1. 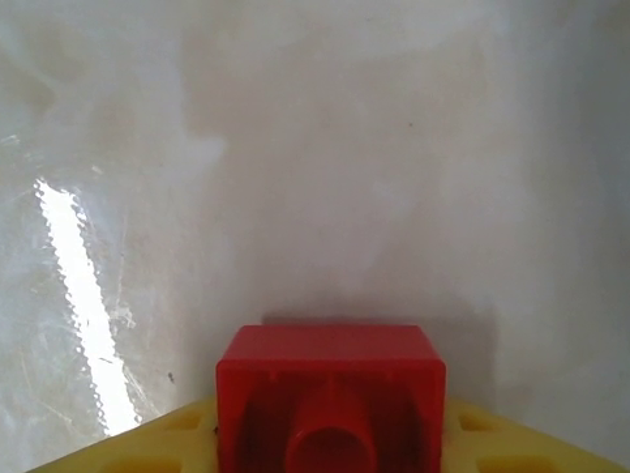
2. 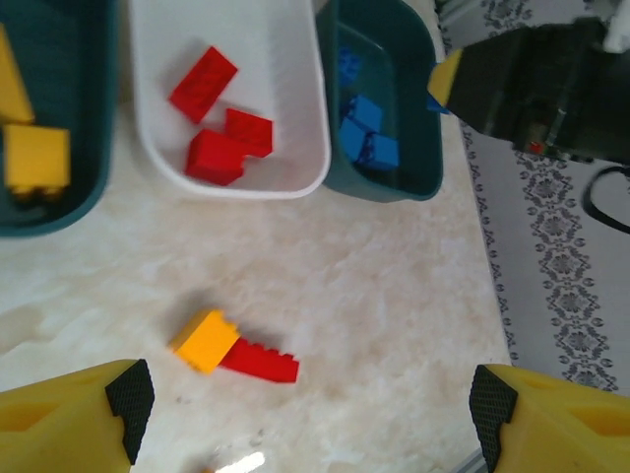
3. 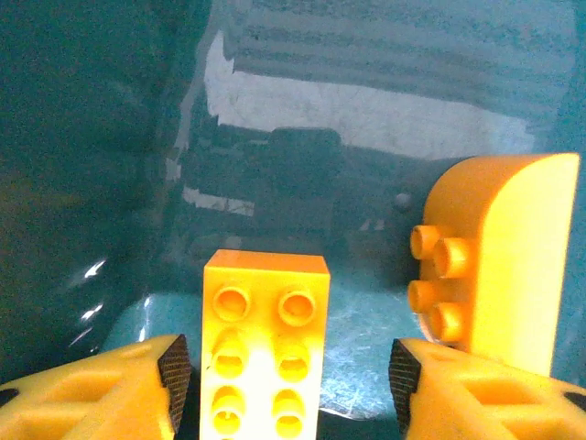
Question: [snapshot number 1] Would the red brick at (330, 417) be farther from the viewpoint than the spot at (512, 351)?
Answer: nope

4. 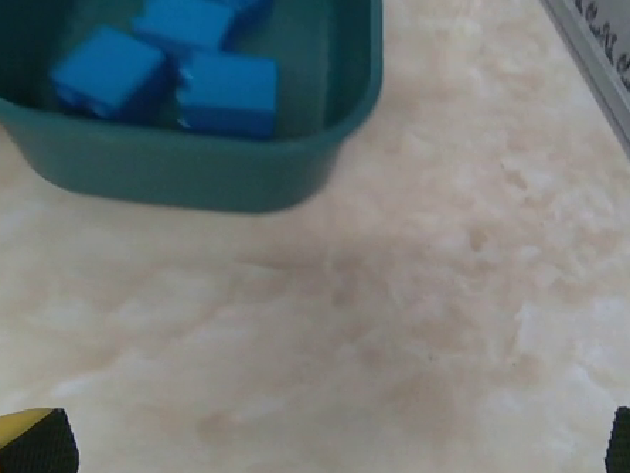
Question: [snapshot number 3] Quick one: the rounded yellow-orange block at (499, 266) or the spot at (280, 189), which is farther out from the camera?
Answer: The spot at (280, 189).

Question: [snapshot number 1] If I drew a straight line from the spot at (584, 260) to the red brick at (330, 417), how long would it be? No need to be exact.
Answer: Roughly 0.06 m in a straight line.

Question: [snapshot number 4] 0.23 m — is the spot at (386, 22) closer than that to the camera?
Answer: nope

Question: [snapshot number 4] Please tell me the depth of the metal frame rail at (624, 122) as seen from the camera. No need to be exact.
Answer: Approximately 0.36 m.

